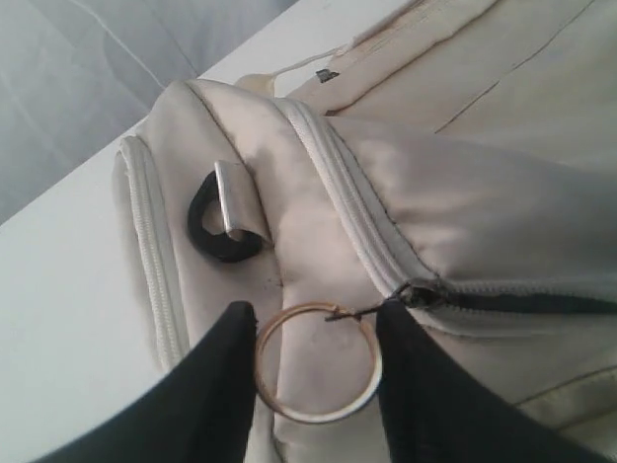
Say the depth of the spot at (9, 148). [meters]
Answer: 0.59 m
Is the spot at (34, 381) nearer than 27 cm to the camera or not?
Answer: nope
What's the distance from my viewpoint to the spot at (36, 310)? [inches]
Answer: 19 in
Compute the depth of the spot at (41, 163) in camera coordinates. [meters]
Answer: 0.62 m
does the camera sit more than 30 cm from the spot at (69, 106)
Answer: yep
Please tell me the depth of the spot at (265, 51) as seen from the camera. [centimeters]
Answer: 54 cm
